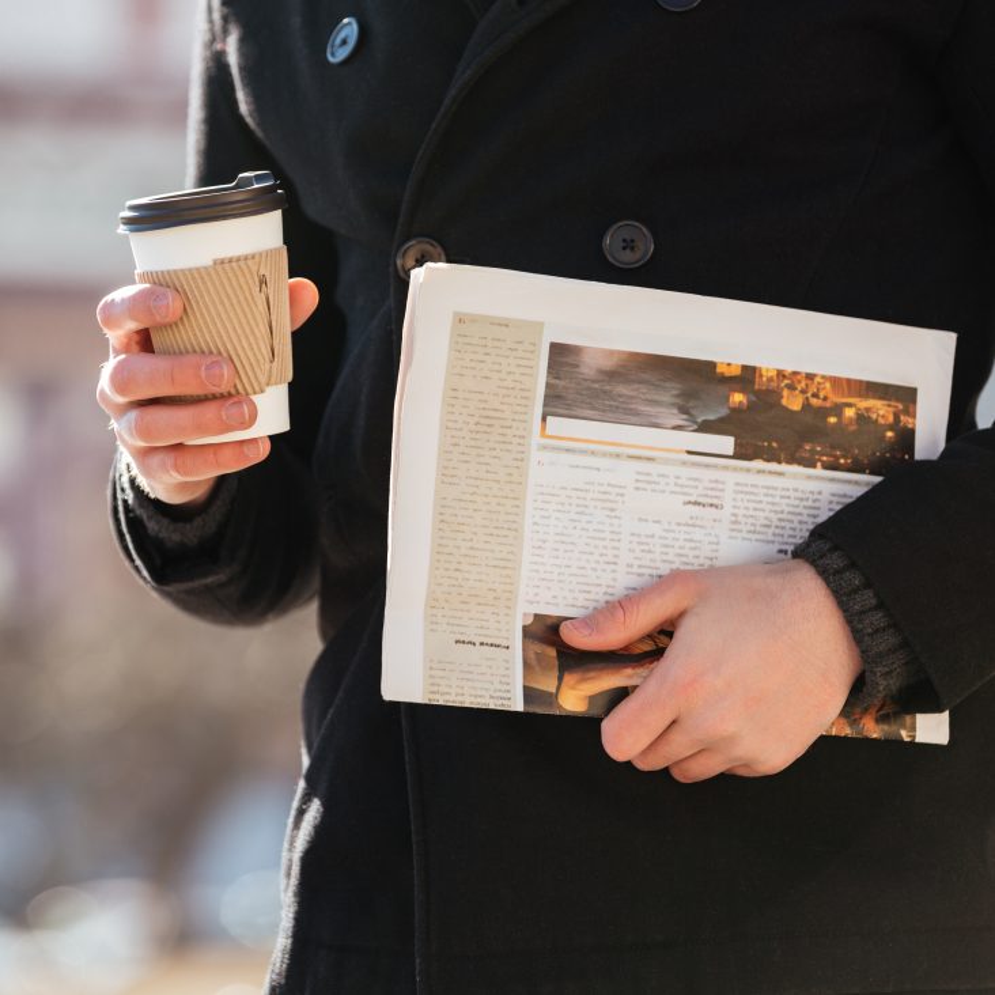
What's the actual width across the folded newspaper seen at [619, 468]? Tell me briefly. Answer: Something like 29.4 centimetres.
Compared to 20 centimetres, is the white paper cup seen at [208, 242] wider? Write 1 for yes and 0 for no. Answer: 0
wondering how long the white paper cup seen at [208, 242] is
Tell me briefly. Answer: It's about 13.5 centimetres long.
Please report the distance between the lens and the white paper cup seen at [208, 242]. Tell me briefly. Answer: It's roughly 104.6 centimetres from the lens.
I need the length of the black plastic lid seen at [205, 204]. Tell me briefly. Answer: Roughly 8.7 centimetres.
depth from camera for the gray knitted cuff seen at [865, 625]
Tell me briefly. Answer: Its depth is about 102.4 centimetres.
